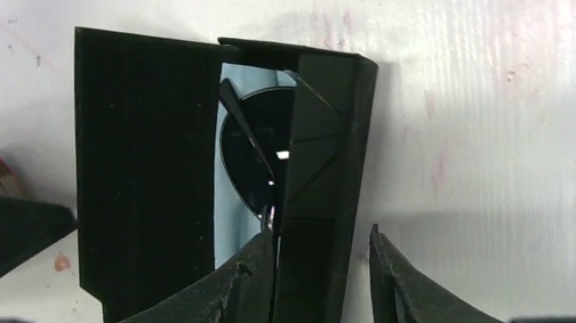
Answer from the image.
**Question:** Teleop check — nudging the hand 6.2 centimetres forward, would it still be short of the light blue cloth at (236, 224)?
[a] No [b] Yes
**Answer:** [a]

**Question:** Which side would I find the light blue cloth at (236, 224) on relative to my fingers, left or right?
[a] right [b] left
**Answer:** [b]

